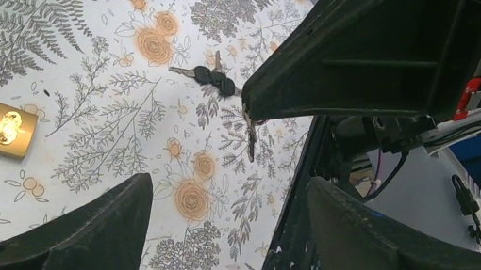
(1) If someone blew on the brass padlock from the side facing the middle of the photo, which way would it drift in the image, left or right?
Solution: left
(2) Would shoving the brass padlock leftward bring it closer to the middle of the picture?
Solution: no
